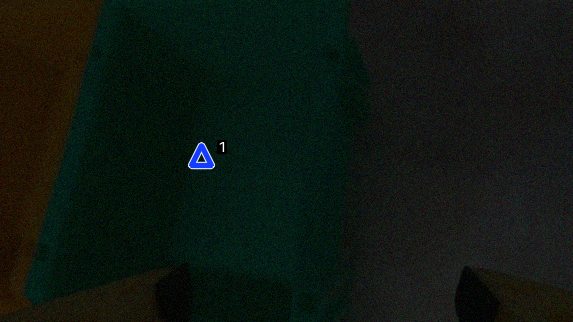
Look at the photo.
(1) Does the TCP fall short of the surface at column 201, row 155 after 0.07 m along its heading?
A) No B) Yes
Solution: B
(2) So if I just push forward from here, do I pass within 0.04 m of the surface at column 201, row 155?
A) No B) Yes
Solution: A
